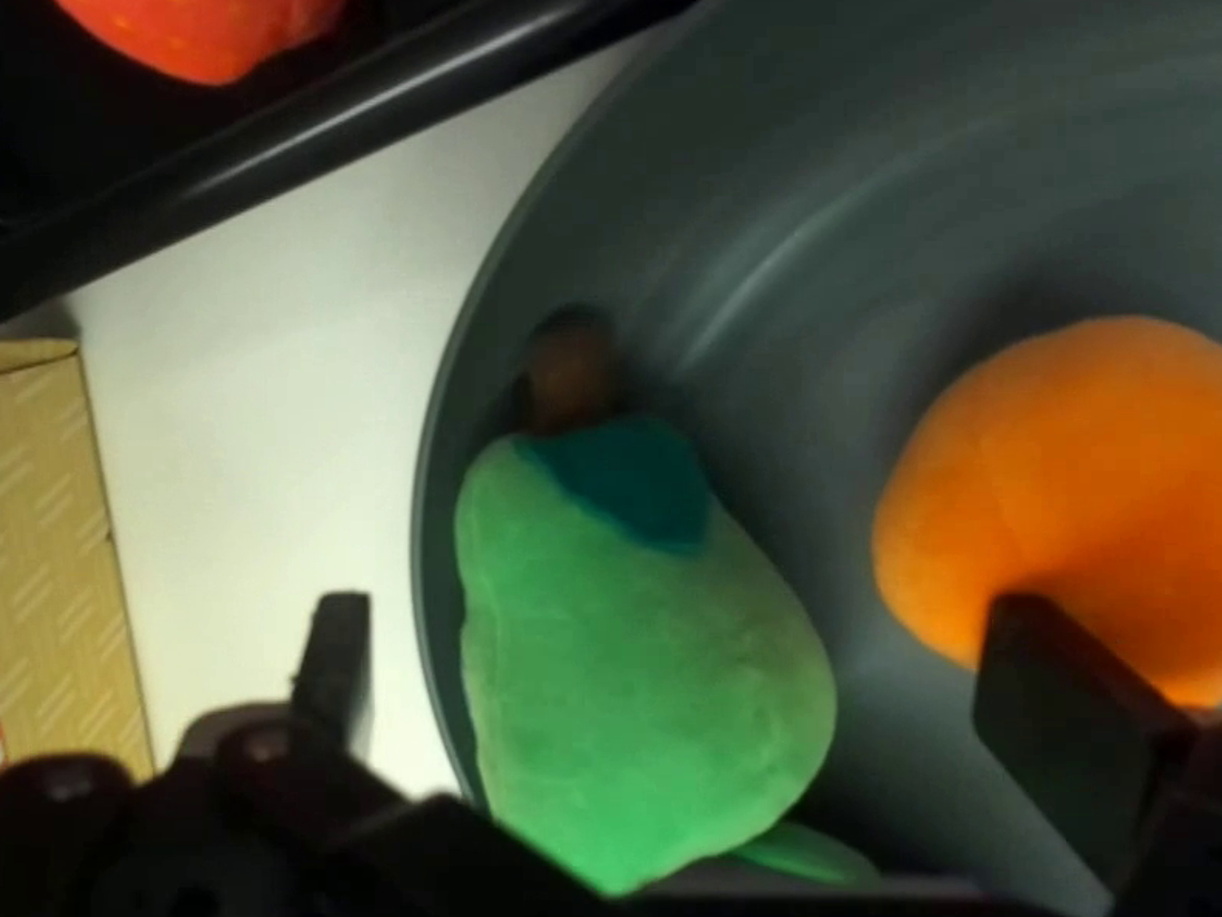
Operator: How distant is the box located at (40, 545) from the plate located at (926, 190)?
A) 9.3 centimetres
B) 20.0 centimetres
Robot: B)
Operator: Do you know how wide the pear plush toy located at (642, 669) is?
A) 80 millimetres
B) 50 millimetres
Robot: B)
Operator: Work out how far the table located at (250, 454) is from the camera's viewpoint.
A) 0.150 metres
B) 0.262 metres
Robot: B)
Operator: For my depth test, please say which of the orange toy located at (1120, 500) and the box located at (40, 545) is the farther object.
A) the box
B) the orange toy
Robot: A)
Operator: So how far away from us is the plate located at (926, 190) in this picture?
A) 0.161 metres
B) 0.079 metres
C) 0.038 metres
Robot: A)
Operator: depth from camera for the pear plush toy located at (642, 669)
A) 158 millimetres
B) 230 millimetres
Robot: A)
